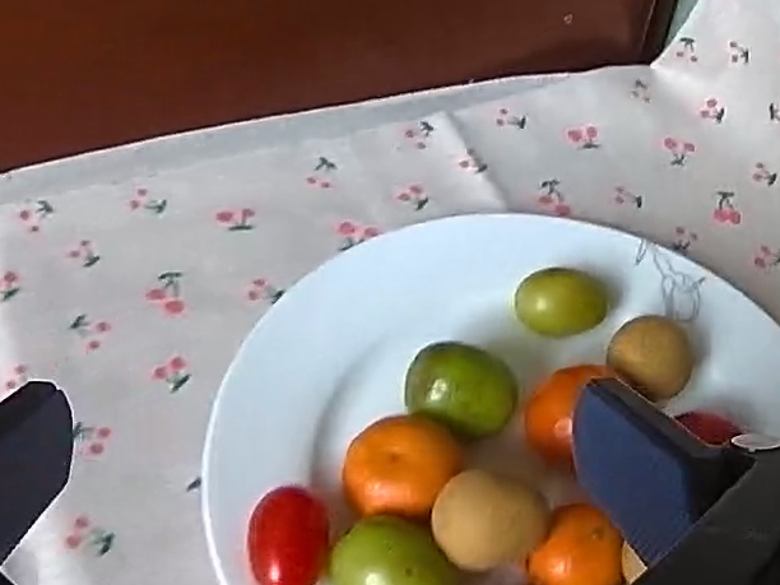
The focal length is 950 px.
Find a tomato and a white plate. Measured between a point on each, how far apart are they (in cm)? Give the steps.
Tomato: at (292, 524), depth ≈ 23.2 cm
White plate: at (320, 368), depth ≈ 28.9 cm
Offset in the image plane ≈ 3.0 cm
Depth offset = 28.9 - 23.2 = 5.7 cm
Straight-line distance = sqrt(offset in the image plane^2 + depth offset^2) = sqrt(3.0^2 + 5.7^2) = 6.4 cm
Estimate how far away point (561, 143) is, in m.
0.392
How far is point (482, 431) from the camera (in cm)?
26.5
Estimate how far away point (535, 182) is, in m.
0.373
